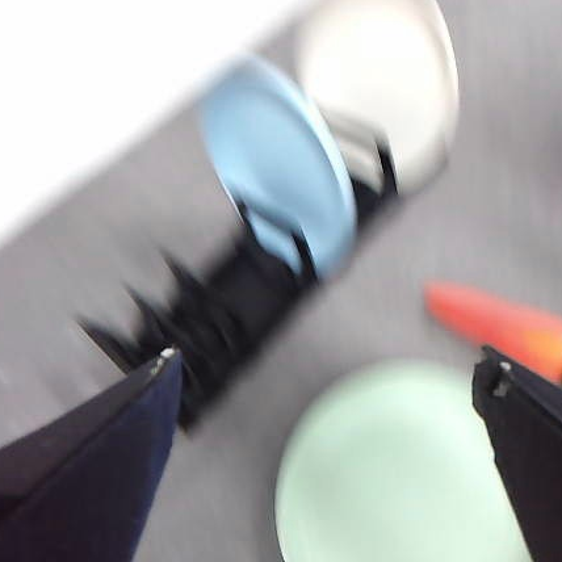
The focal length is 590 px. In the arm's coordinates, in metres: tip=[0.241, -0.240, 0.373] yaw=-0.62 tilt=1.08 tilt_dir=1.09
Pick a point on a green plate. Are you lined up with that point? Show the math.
Green plate: pixel (397, 470)
Going straight down, the gripper lands: below the picture
Error right in the picture ≈ -0.036 m
Error up in the picture ≈ 0.108 m
Picture right, in the arm's axes = (cos(yaw), sin(yaw)) = (cos(-0.62), sin(-0.62)) = (0.814, -0.581)
Picture up, in the arm's axes = (-sin(yaw), cos(yaw)) = (0.581, 0.814)
Move = error right × picture right + error up × picture up = -0.036 × (0.814, -0.581) + 0.108 × (0.581, 0.814) = (0.033, 0.109) m
Target = tip + move = (0.241, -0.240) + (0.033, 0.109) = (0.274, -0.131) m
Distance to move = √(0.033² + 0.109²) = 0.114 m
Lined up (within 0.02 m)? 0.114 ≥ 0.02, so no
